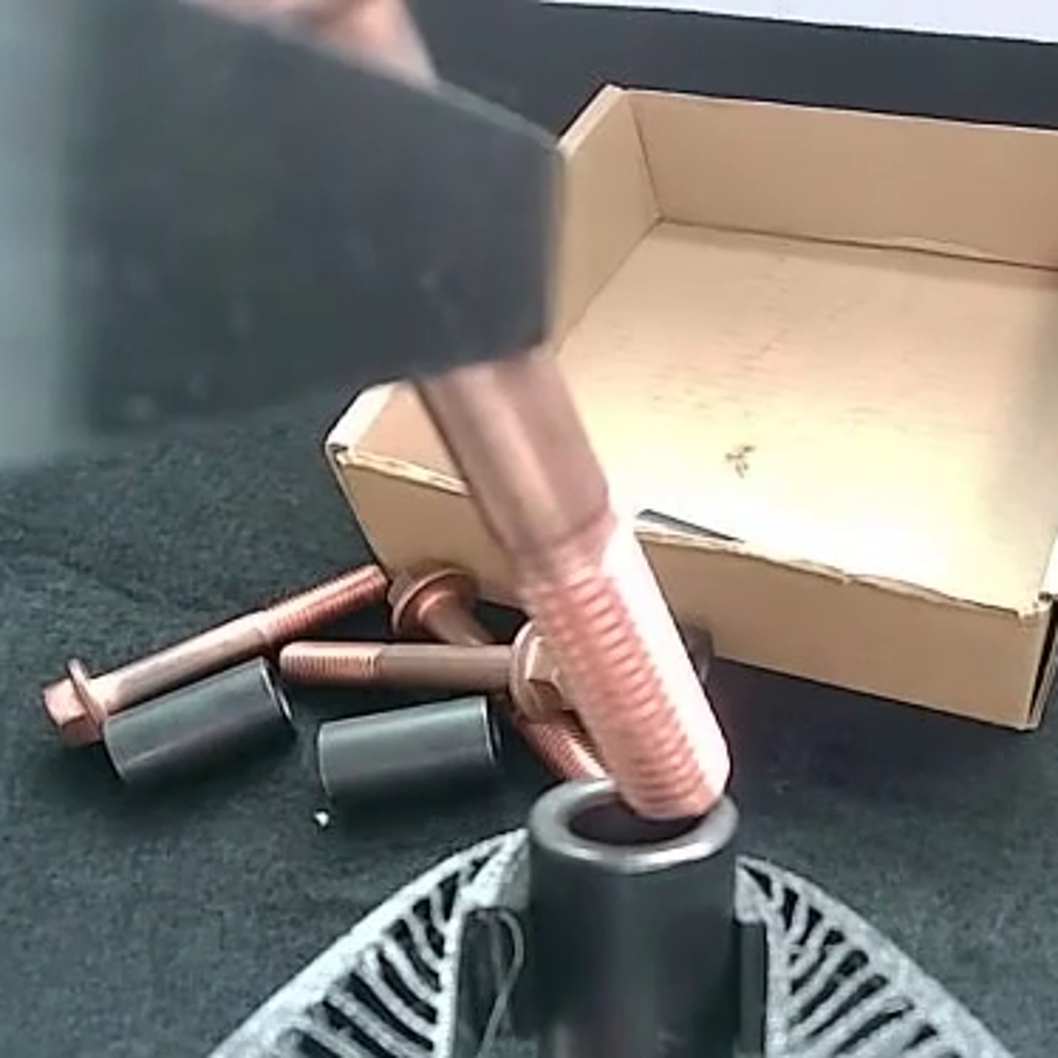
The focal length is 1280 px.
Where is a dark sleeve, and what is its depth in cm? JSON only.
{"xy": [632, 1019], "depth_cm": 11.8}
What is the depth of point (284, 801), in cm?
28.6
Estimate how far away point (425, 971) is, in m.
0.109
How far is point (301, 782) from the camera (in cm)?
28.9
